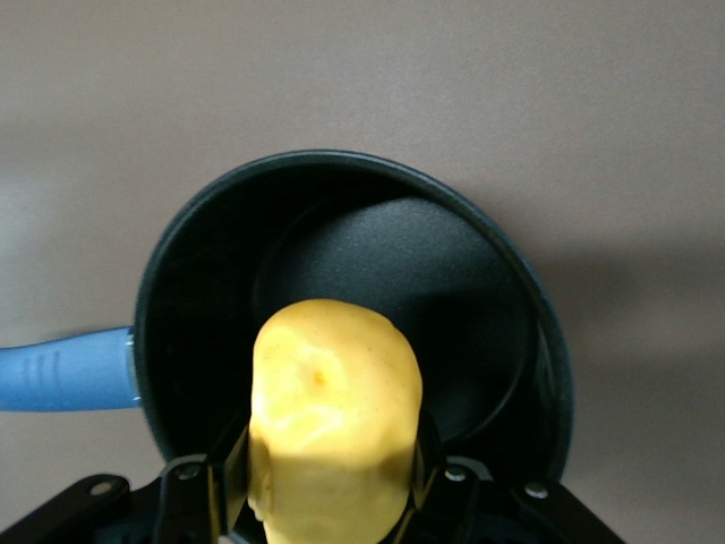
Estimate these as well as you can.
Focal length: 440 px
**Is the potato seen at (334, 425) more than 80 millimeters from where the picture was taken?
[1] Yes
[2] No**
1

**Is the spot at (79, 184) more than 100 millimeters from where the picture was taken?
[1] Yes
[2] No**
1

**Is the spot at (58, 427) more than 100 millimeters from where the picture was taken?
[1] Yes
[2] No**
1

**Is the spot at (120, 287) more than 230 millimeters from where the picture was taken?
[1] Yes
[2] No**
1

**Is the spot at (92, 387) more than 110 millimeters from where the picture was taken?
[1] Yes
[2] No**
1

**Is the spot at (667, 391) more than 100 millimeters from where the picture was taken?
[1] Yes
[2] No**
1

